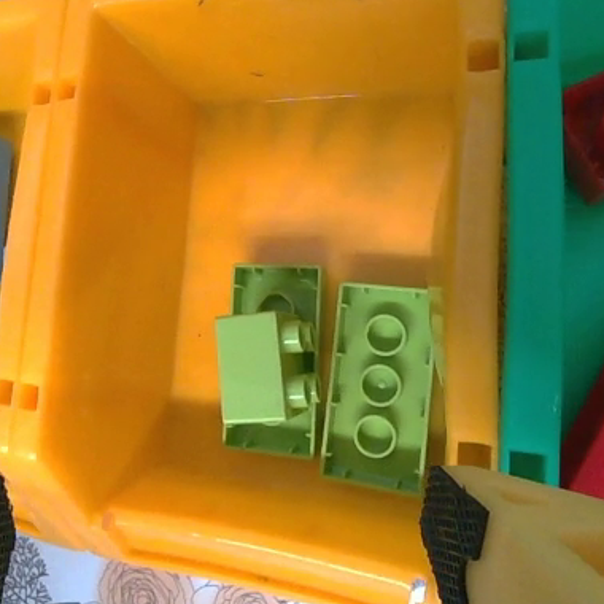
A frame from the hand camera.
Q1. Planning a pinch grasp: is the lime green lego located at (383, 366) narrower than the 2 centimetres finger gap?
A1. no

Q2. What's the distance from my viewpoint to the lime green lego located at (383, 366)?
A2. That's 19.6 centimetres.

